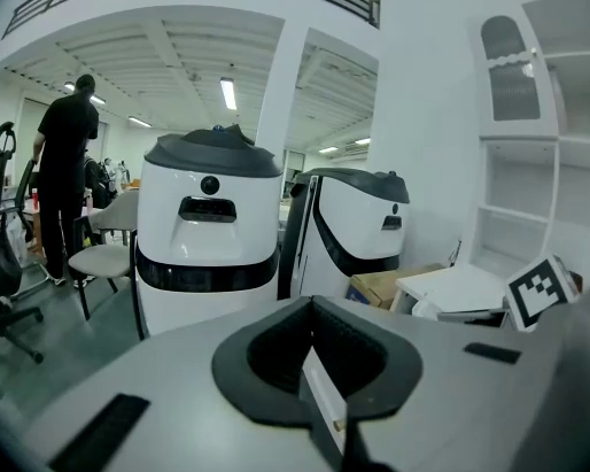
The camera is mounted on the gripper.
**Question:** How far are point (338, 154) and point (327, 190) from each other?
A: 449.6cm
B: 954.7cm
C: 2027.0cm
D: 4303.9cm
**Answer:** A

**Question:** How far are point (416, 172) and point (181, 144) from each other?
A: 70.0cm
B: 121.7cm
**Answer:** B

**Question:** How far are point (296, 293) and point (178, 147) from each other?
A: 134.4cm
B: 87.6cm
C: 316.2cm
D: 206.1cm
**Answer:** B

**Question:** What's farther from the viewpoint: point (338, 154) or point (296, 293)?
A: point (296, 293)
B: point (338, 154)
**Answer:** B

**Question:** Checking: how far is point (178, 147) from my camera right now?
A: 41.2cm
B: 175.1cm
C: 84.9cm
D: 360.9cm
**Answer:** A

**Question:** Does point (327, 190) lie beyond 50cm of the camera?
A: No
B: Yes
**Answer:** B

